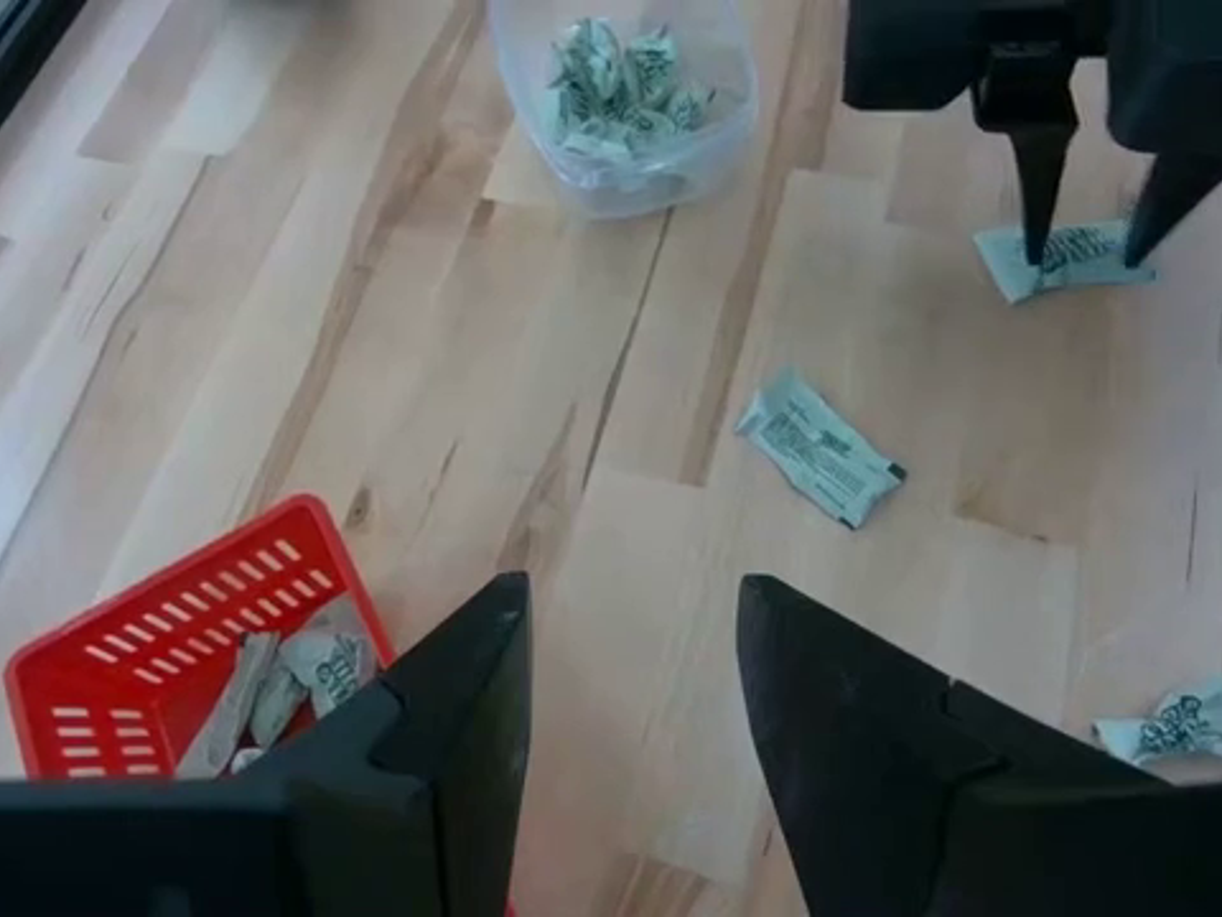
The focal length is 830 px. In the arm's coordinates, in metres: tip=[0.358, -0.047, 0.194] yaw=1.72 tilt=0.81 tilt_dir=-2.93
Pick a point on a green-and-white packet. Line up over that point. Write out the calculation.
Green-and-white packet: at (841, 472)
Spot straight below the gripper: (628, 768)
Offset right in the picture ~ 0.081 m
Offset up in the picture ~ 0.100 m
Picture right, in the arm's axes = (cos(yaw), sin(yaw)) = (cos(1.72), sin(1.72)) = (-0.149, 0.989)
Picture up, in the arm's axes = (-sin(yaw), cos(yaw)) = (-0.989, -0.149)
Move = offset right * picture right + offset up * picture up = 0.081 * (-0.149, 0.989) + 0.100 * (-0.989, -0.149) = (-0.111, 0.065) m
Goal = tip + move = (0.358, -0.047) + (-0.111, 0.065) = (0.247, 0.018) m
Distance to move = sqrt((-0.111)**2 + 0.065**2) = 0.129 m
Already lined up (within 0.02 m)? 0.129 >= 0.02, so no
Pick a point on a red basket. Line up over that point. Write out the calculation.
Red basket: at (115, 683)
Spot straight below the gripper: (628, 768)
Offset right in the picture ~ -0.177 m
Offset up in the picture ~ 0.027 m
Picture right, in the arm's axes = (cos(yaw), sin(yaw)) = (cos(1.72), sin(1.72)) = (-0.149, 0.989)
Picture up, in the arm's axes = (-sin(yaw), cos(yaw)) = (-0.989, -0.149)
Move = offset right * picture right + offset up * picture up = -0.177 * (-0.149, 0.989) + 0.027 * (-0.989, -0.149) = (0.000, -0.179) m
Goal = tip + move = (0.358, -0.047) + (0.000, -0.179) = (0.358, -0.226) m
Distance to move = sqrt(0.000**2 + (-0.179)**2) = 0.179 m
Already lined up (within 0.02 m)? 0.179 >= 0.02, so no
